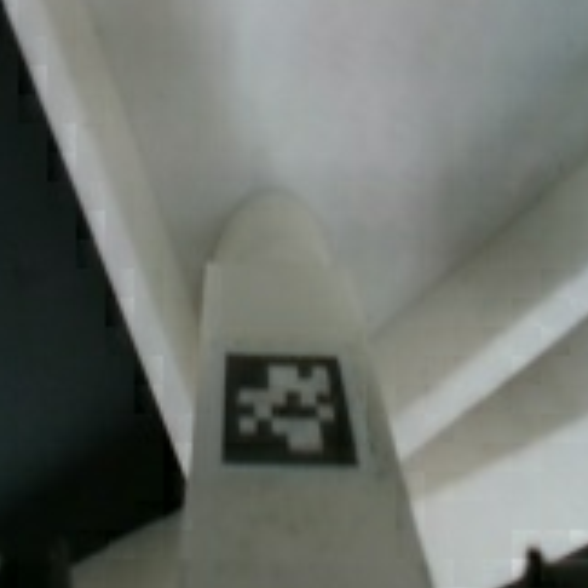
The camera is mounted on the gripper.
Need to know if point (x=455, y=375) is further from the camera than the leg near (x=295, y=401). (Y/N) Y
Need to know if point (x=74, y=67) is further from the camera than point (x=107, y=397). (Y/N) N
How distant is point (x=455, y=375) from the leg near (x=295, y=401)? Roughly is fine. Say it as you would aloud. five centimetres
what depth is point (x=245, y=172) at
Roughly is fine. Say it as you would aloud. fourteen centimetres
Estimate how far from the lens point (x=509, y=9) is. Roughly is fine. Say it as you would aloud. fourteen centimetres
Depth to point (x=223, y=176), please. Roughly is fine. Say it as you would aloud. fourteen centimetres
